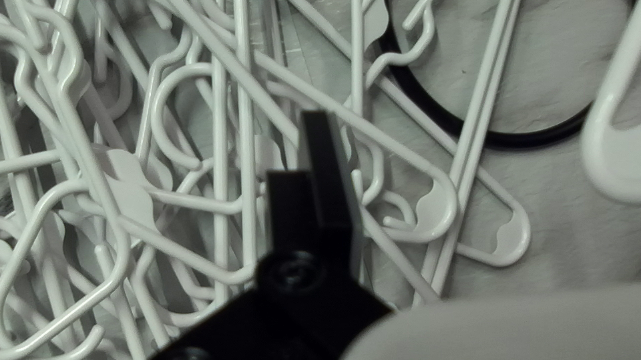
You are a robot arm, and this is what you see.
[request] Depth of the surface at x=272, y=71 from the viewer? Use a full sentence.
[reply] The surface at x=272, y=71 appears at a camera distance of 0.333 m.
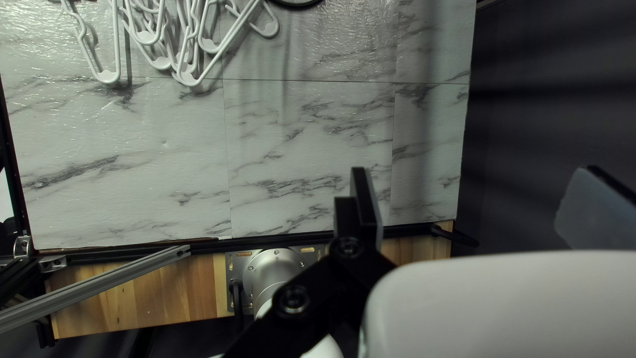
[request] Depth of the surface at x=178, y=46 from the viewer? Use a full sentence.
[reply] The surface at x=178, y=46 appears at a camera distance of 0.554 m.
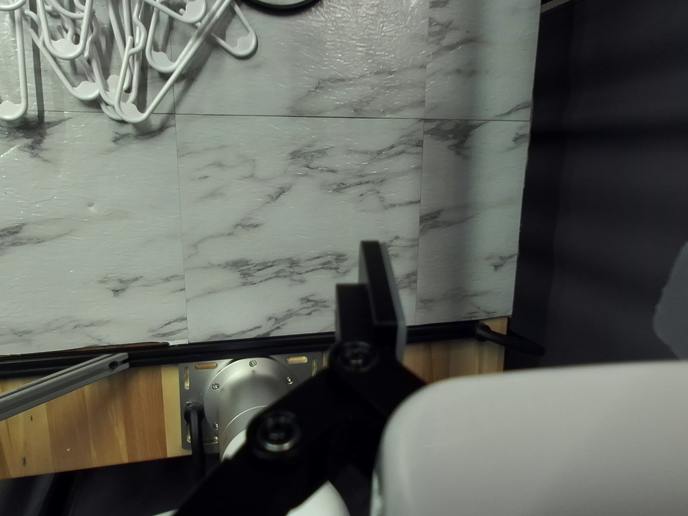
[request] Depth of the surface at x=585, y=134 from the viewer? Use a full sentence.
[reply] The surface at x=585, y=134 appears at a camera distance of 0.770 m.
